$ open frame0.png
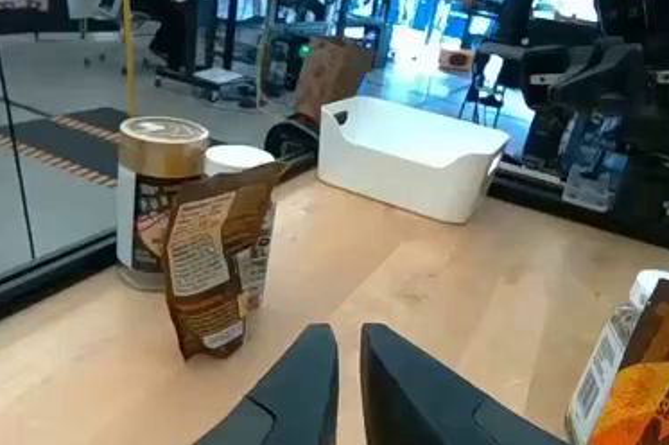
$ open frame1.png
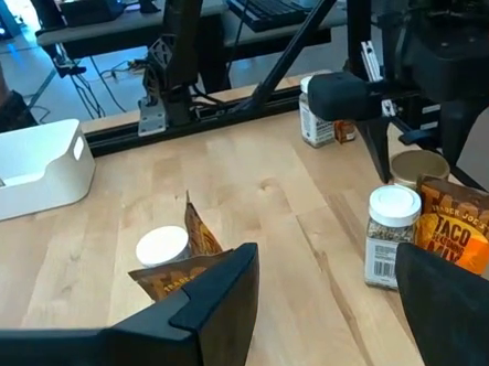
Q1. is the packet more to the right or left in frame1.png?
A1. Right

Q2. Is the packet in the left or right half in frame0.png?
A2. Left

